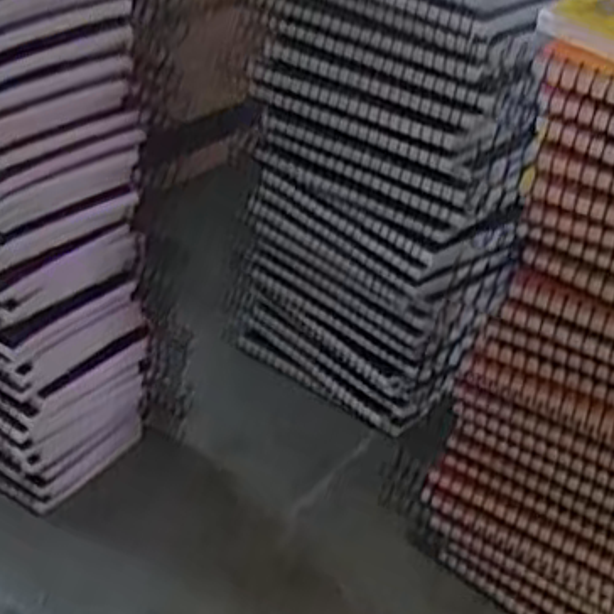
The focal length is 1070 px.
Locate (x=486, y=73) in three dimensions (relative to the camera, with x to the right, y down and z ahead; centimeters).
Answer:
(8.4, -10.8, 50.9)

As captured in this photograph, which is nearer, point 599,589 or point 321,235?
point 599,589

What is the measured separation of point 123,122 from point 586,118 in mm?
205

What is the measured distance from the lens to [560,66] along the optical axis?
1.326 ft

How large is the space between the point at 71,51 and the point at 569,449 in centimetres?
27.6

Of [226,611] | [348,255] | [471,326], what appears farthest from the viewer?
[348,255]

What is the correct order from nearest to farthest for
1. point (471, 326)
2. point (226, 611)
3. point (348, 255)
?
point (471, 326) < point (226, 611) < point (348, 255)

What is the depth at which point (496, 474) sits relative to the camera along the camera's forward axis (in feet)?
1.686

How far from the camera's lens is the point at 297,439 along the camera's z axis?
0.639 meters

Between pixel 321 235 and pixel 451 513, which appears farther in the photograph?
pixel 321 235

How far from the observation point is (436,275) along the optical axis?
553 mm

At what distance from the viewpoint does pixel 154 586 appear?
1.778 ft

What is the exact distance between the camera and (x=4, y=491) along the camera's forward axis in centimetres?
58.5

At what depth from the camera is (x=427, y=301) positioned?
1.863 feet

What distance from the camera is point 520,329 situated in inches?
18.02

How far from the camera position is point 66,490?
58.5 centimetres

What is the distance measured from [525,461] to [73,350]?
0.775 ft

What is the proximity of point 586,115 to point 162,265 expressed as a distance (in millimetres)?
237

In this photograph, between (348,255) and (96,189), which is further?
(348,255)

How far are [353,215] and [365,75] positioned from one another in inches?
2.90

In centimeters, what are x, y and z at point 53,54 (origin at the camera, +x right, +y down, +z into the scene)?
(-10.3, -10.2, 44.9)

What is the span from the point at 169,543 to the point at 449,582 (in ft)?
0.495

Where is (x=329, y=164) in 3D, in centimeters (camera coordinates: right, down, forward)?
(1.2, -7.6, 58.3)
